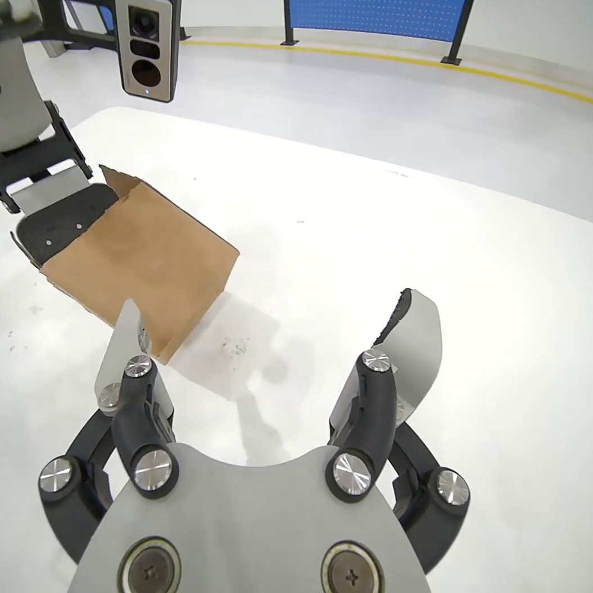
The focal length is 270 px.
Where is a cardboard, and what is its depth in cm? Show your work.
Pixel: (146, 250)
Edge pixels: (98, 316), (177, 206)
Apparent size = sqrt((177 - 98)^2 + (316 - 206)^2) = 135 px
Actual size: about 8.2 cm
Depth = focal length * actual size / apparent size = 270 * 8.2 / 135 = 16.4 cm
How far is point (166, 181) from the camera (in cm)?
40.2
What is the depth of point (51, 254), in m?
0.153
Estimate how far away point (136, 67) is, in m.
0.164
